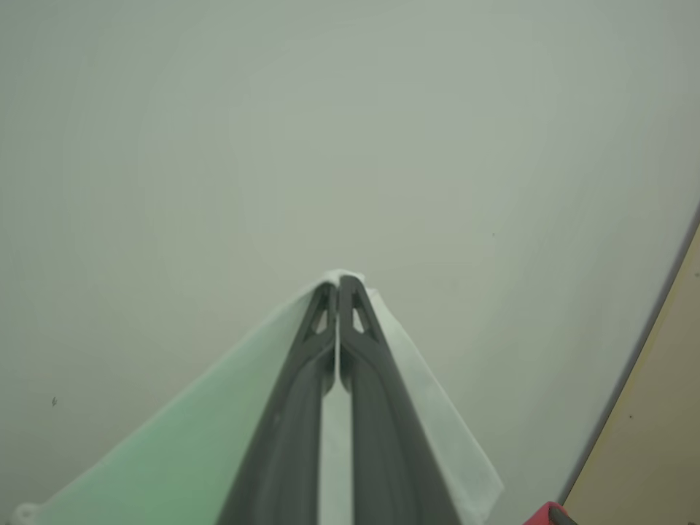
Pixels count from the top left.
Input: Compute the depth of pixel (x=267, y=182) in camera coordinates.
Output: Its depth is about 37.0 centimeters.
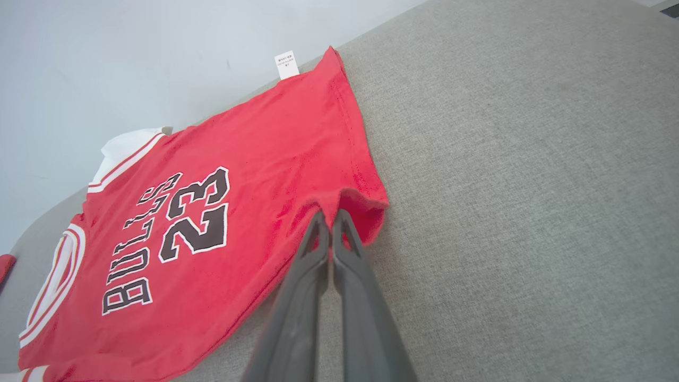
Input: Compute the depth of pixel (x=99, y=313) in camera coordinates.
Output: Its depth is about 23.3 centimeters.
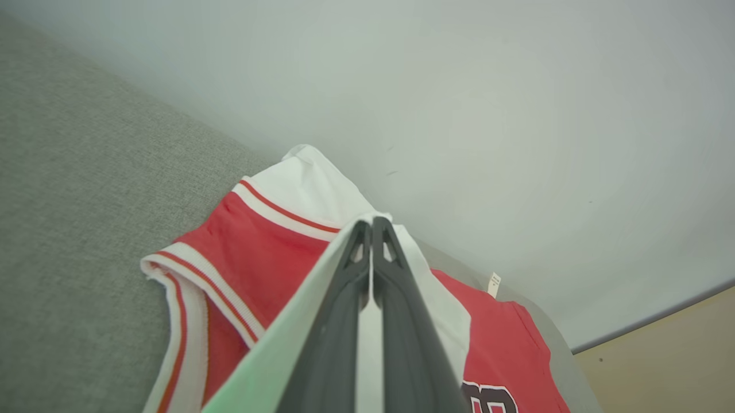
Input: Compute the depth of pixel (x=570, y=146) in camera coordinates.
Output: Its depth is about 46.0 centimeters.
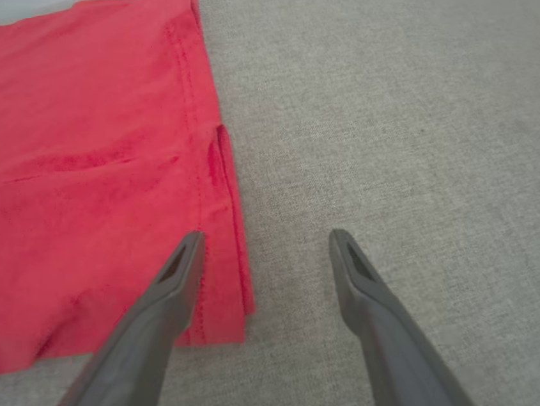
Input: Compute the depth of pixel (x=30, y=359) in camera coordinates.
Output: Its depth is about 10.4 centimeters.
